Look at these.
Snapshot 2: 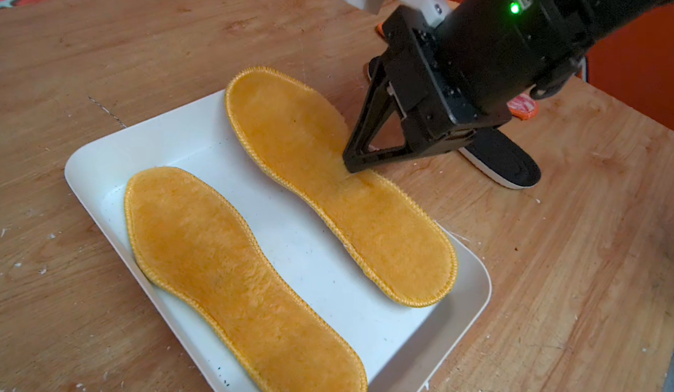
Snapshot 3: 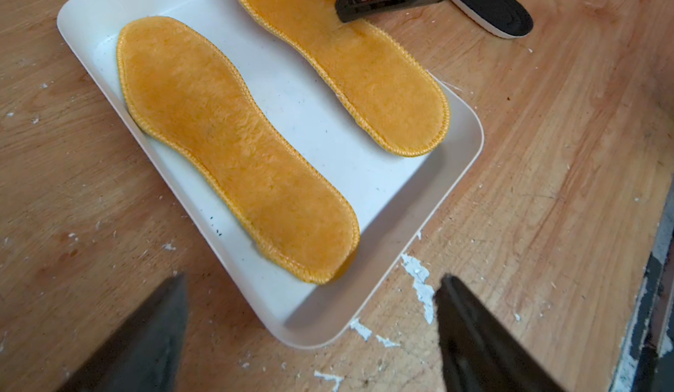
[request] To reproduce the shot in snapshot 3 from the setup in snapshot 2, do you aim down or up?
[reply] Down
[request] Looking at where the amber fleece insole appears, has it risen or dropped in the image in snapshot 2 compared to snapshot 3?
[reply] Dropped
